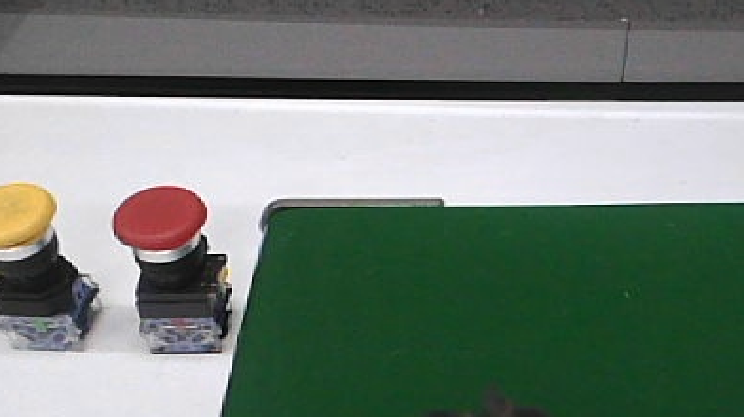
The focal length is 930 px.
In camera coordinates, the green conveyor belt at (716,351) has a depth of 0.347 meters.
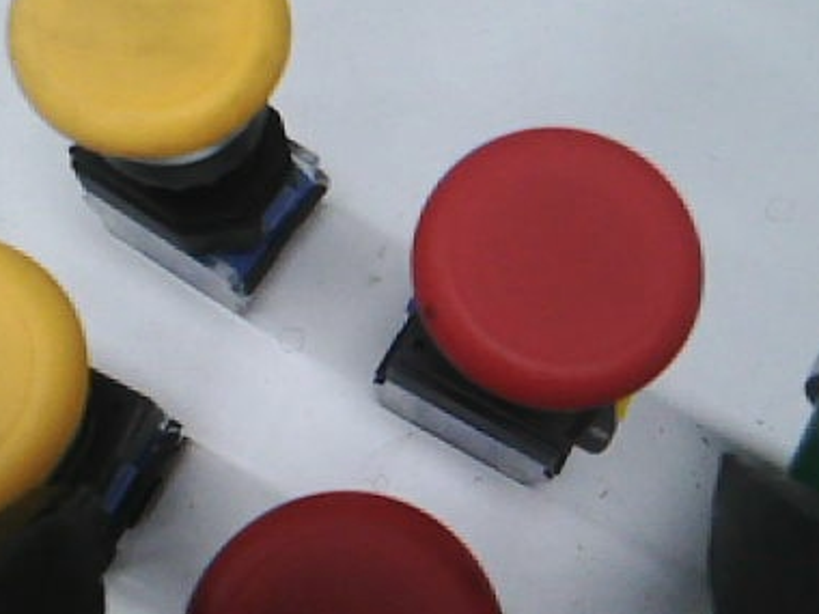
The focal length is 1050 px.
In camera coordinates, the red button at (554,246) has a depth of 0.136 meters.
